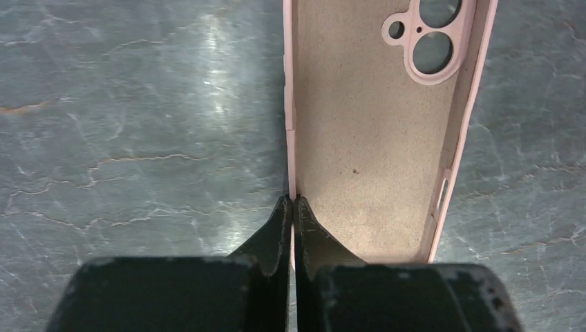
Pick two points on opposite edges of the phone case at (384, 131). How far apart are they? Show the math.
Real size: about 8.3 cm
Endpoints: (286, 131), (466, 131)
Size in pixels = 466 - 286 = 180 px
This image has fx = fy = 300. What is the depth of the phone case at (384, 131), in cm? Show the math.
Distance from the camera = focal length * real size / size in pixels = 300 * 8.3 / 180 = 13.8 cm
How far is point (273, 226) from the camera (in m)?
0.103
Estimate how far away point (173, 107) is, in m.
0.132
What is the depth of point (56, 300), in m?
0.188
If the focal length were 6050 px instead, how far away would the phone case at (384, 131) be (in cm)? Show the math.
Distance from the camera = focal length * real size / size in pixels = 6050 * 8.3 / 180 = 279.0 cm
